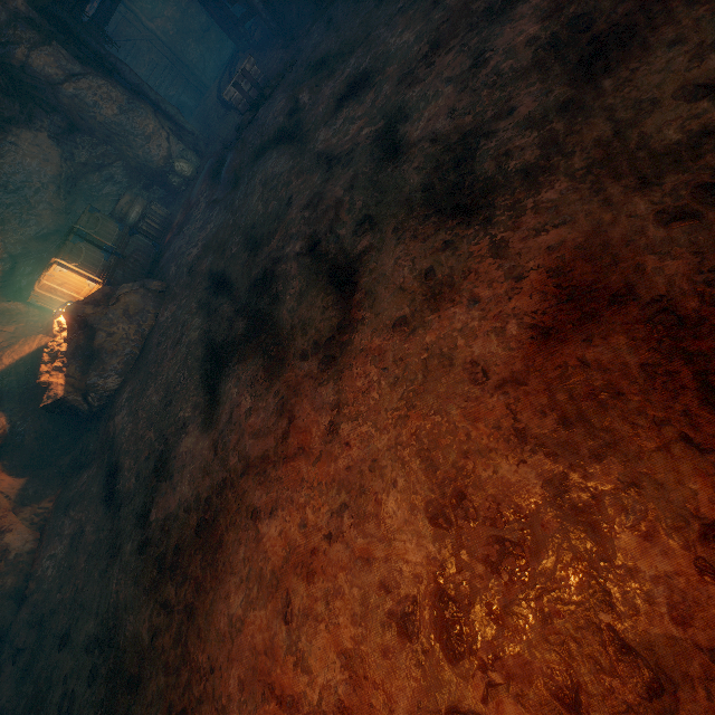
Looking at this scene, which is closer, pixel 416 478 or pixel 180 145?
pixel 416 478

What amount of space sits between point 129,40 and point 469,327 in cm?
2161

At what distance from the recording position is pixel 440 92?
161 inches

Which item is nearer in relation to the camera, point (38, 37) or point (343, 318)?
point (343, 318)

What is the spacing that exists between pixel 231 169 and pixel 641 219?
28.4 ft

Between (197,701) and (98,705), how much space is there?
5.84 feet

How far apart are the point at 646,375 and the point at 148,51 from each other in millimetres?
23114

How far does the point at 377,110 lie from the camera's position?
5.01 m

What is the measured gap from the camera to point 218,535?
3465mm

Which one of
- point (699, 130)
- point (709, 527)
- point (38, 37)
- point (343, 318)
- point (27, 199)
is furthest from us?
point (27, 199)

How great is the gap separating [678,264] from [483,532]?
1770 mm

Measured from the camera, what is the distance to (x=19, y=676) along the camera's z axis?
4871 millimetres

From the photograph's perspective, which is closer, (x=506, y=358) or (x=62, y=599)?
(x=506, y=358)

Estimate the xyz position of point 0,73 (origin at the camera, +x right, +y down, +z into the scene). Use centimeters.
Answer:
(-854, -680, 855)

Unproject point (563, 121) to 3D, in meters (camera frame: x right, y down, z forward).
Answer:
(1.60, -1.83, 2.77)

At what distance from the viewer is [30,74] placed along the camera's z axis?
347 inches

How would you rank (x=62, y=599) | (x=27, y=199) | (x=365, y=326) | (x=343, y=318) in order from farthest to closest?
(x=27, y=199) → (x=62, y=599) → (x=343, y=318) → (x=365, y=326)

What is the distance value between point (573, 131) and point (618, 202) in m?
0.87

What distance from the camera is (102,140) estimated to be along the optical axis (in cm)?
1049

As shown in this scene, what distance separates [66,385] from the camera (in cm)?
731

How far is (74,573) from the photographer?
5.18 meters

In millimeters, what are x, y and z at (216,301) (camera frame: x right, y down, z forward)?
(-2393, -956, 6055)

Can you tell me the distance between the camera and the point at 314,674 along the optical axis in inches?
87.0
